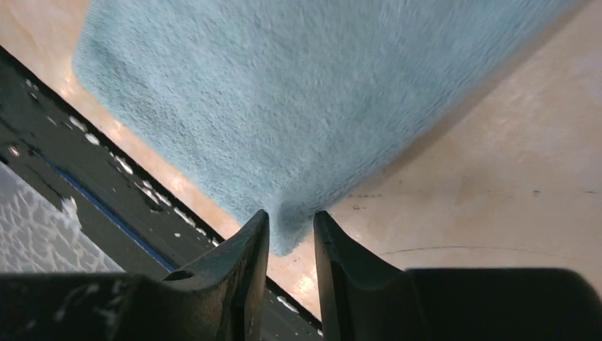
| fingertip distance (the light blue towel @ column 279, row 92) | 59 millimetres. |
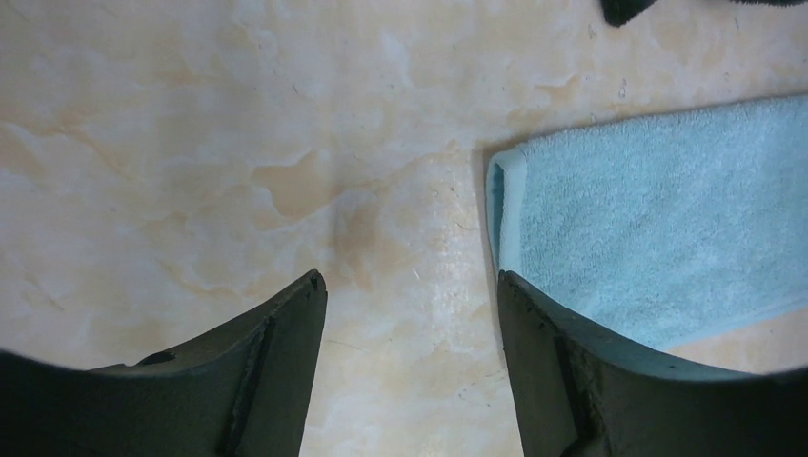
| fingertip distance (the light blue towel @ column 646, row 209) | 178 millimetres. |
